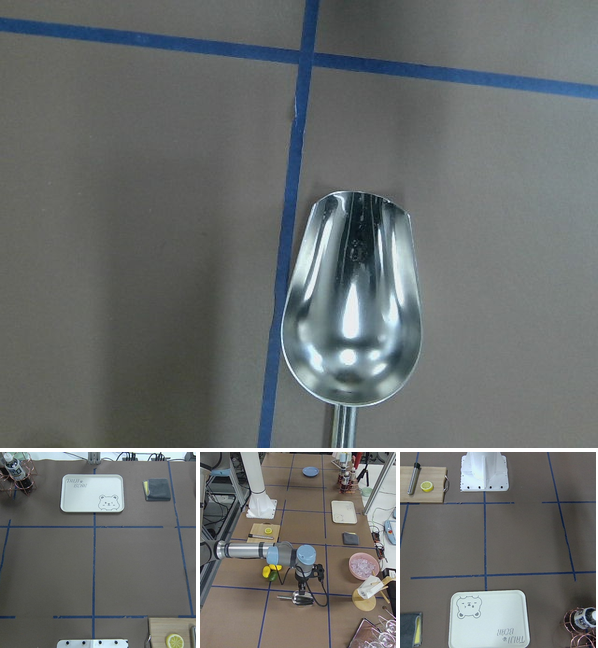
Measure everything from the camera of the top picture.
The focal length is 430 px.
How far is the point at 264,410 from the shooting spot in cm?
34.3

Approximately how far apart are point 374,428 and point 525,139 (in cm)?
25.5

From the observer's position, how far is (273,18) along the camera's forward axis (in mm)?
318

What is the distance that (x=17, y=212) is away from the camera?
1.068ft

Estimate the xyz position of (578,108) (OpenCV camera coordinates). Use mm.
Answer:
(212, -88, 329)

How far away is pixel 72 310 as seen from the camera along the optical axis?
0.33 meters

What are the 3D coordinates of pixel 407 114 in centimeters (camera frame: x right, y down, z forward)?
(8.1, -8.2, 32.6)

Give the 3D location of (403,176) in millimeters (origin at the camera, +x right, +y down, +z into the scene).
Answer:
(79, -36, 330)

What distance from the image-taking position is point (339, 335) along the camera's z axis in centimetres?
31.6

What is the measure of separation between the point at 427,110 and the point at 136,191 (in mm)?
228

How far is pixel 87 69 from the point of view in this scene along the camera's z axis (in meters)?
0.32

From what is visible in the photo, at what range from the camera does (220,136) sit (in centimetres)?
32.4

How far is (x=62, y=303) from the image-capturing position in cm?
33.2

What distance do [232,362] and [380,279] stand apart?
0.13m

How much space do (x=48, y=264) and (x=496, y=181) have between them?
13.75 inches

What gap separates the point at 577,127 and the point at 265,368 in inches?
11.98

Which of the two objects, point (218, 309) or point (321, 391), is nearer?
point (321, 391)

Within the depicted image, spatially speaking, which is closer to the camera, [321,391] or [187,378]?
[321,391]

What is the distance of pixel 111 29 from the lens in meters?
0.32

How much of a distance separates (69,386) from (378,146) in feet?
1.00

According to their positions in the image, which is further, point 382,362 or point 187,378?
point 187,378
